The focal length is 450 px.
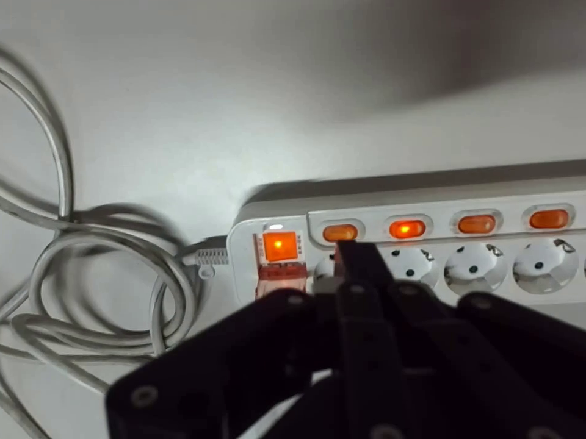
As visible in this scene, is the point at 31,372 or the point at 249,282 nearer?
the point at 249,282

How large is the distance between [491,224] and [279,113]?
15.2 cm

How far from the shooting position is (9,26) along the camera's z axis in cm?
28.8

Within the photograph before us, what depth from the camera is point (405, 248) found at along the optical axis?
29.6 cm

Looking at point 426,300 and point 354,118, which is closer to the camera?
point 426,300

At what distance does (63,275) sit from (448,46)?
0.327 m

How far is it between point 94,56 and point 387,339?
28.0 centimetres

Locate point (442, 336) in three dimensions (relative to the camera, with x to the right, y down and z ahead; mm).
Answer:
(33, 26, 101)

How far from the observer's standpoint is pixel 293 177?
1.038ft

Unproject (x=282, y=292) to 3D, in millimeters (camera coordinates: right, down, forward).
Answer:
(-3, 20, 122)

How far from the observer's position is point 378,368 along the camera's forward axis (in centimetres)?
8.9

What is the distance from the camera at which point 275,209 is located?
299mm

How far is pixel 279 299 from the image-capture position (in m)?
0.120

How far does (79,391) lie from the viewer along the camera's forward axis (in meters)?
0.397

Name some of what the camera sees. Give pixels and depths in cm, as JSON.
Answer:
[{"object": "square main switch", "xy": [279, 246], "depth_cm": 29.7}]

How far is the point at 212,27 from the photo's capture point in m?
0.283

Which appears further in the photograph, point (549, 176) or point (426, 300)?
point (549, 176)

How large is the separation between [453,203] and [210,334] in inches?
8.35
